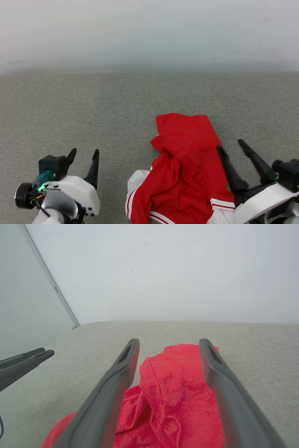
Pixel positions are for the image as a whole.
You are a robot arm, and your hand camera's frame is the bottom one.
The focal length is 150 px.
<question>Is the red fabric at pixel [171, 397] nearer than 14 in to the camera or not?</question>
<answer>Yes</answer>
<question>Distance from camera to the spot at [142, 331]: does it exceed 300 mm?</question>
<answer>Yes</answer>
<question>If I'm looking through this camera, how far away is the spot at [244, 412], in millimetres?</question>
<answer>56 mm, roughly.</answer>
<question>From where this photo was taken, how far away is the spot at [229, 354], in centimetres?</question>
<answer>Depth: 29.4 cm.</answer>
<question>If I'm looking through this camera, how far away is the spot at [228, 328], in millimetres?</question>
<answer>It's about 384 mm away.</answer>
